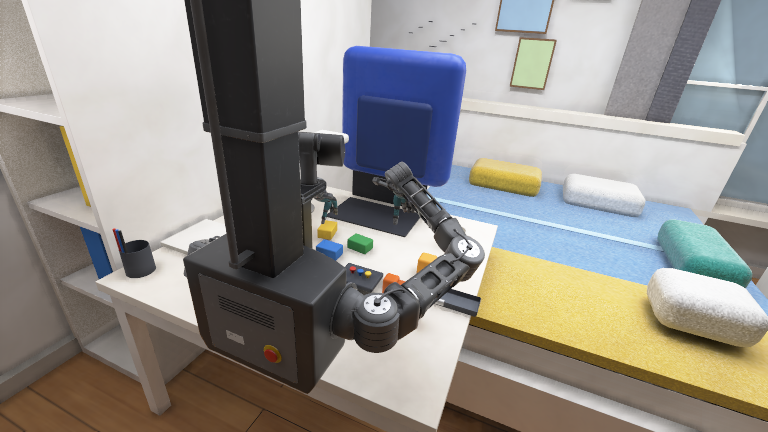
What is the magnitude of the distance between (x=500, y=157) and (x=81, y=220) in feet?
9.559

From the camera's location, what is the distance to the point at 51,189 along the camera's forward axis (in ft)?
5.289

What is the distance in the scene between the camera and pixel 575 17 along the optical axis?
9.289ft

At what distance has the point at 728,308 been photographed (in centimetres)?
138.3

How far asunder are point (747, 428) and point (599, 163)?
208.1 centimetres

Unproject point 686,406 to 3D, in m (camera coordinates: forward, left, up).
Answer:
(1.326, -1.117, -0.703)

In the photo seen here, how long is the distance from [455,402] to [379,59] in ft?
5.314

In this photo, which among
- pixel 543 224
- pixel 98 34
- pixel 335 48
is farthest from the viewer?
pixel 335 48

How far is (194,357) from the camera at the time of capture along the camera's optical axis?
6.346 feet

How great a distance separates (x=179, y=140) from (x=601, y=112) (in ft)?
10.252

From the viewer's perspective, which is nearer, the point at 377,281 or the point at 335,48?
the point at 377,281

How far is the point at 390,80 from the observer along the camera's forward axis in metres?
1.645

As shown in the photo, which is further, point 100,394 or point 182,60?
point 100,394

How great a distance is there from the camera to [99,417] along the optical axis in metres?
1.627

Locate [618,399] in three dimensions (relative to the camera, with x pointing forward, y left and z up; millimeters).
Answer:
(1425, -930, -728)

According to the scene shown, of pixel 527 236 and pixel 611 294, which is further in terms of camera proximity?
pixel 527 236

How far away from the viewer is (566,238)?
222.1 centimetres

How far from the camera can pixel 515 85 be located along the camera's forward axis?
10.319 ft

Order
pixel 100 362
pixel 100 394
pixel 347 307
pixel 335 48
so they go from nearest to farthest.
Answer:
1. pixel 347 307
2. pixel 100 394
3. pixel 100 362
4. pixel 335 48

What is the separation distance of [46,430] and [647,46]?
13.582 ft

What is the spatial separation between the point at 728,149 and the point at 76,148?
3757 millimetres

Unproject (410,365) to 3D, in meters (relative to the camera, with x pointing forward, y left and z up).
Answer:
(1.073, -0.079, -0.446)

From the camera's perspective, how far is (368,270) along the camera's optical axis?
1.433m
